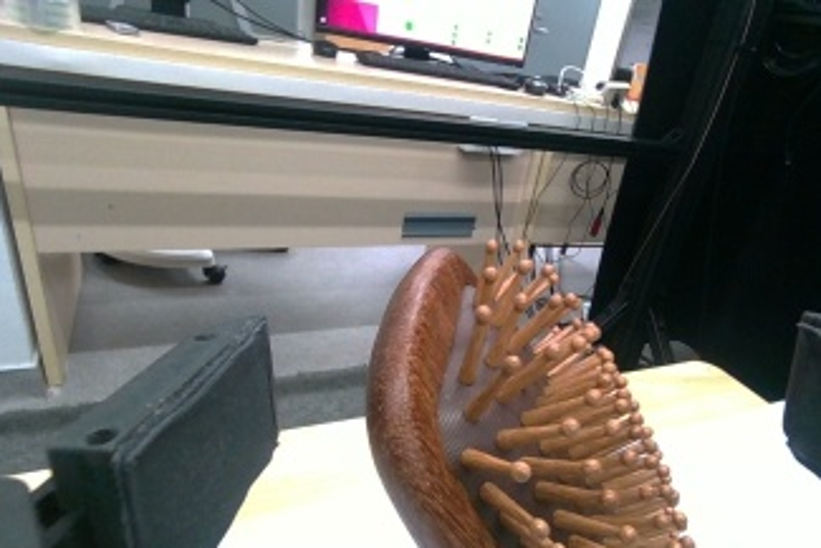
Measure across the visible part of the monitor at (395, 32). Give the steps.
True span ≈ 60.7 cm
Edge pixels: (317, 32), (529, 32)
Apparent span = 529 − 317 = 212 px
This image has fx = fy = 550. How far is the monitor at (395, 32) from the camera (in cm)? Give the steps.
Depth = focal length × true span / apparent span = 550 × 60.7 / 212 = 157.5 cm
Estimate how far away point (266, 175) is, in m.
1.219
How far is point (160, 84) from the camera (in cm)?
91.5
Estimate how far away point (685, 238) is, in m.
1.371
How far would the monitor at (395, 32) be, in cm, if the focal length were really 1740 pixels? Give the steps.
Depth = focal length × true span / apparent span = 1740 × 60.7 / 212 = 498.2 cm
